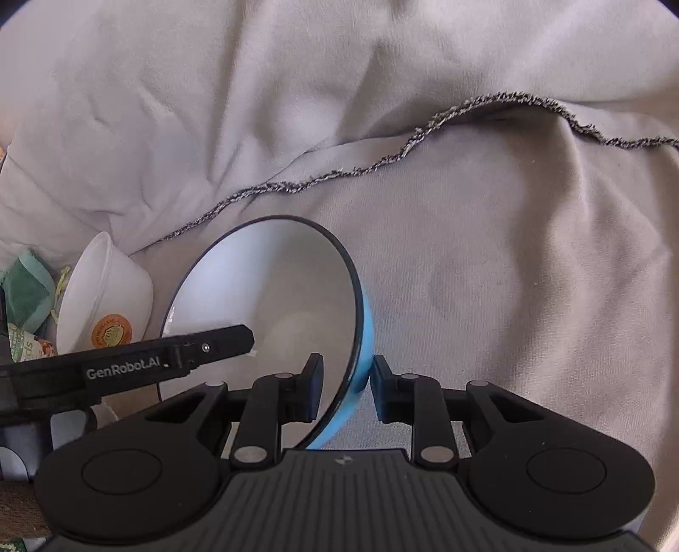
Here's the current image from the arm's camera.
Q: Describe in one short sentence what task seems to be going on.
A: The gripper seems to be grasping or handling a bowl by its rim over a fabric-covered surface.
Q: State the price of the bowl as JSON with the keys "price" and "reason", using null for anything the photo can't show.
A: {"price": null, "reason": "The photo doesn't show what the bowl cost."}
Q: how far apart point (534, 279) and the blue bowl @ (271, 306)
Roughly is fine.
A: approx 16 cm
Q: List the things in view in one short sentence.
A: A dark-rimmed bowl, a white cup-like container with an orange sticker, a green item, pale fabric with a dark frayed seam, and a black gripper are in view.
